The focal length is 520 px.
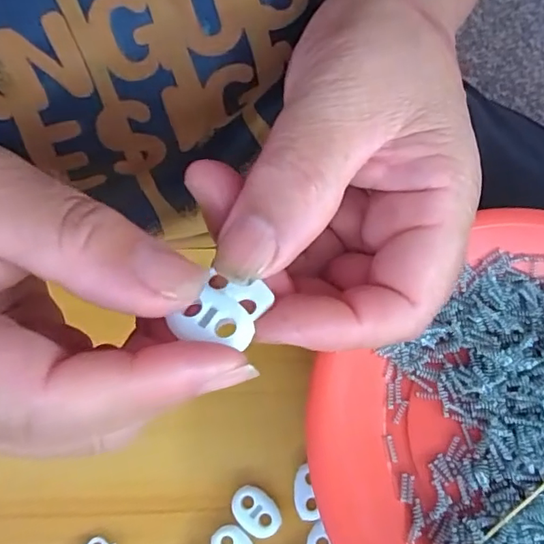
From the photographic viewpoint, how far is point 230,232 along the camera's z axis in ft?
0.435

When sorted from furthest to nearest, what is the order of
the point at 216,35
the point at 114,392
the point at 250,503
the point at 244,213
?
the point at 250,503, the point at 216,35, the point at 244,213, the point at 114,392

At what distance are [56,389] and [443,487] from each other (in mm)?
170

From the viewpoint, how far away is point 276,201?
12.8cm

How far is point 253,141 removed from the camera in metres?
0.236

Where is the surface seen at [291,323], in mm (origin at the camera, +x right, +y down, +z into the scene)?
(6, 13, 126)

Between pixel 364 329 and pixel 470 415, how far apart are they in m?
0.124

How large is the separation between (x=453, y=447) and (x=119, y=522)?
0.473 ft

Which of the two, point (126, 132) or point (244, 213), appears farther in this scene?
point (126, 132)

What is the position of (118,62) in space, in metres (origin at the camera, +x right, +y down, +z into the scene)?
(-0.050, -0.070, 0.182)

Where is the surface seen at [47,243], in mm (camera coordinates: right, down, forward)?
(-48, -6, 121)

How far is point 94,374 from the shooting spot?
0.108 meters

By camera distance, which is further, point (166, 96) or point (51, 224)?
point (166, 96)

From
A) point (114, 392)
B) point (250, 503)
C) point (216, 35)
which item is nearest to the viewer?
point (114, 392)

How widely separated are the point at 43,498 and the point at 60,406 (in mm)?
148

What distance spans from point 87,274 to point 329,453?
0.413ft

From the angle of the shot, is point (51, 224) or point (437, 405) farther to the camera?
point (437, 405)

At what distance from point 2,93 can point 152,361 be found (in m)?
0.117

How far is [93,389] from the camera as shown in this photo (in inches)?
4.23

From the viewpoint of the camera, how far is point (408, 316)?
128 millimetres

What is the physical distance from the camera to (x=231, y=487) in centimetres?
22.1

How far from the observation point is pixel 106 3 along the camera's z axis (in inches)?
6.86

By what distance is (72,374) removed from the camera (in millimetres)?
108
